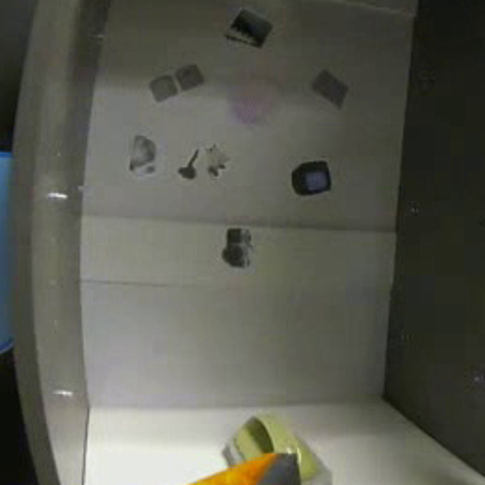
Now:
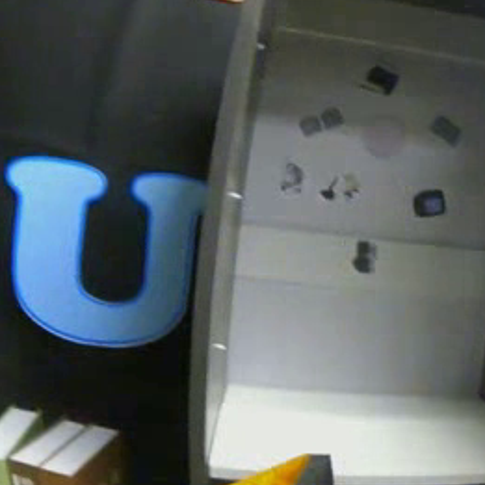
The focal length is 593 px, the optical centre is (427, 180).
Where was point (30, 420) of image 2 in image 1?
out of view
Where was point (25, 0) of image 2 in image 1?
out of view
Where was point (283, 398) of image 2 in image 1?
[156, 422]
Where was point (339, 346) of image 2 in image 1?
[214, 356]
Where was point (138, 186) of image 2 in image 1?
out of view
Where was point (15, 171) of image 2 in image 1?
out of view
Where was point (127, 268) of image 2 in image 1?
out of view
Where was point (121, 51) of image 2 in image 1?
out of view
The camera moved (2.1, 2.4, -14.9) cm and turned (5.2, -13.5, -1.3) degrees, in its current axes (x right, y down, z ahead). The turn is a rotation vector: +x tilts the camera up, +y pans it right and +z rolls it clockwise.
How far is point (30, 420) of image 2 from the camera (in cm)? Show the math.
Match in image 1: out of view, so can't triangulate
Depth by eye ≈ 56.6 cm
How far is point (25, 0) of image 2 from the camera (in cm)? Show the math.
Match in image 1: out of view, so can't triangulate
Depth by eye ≈ 76.8 cm
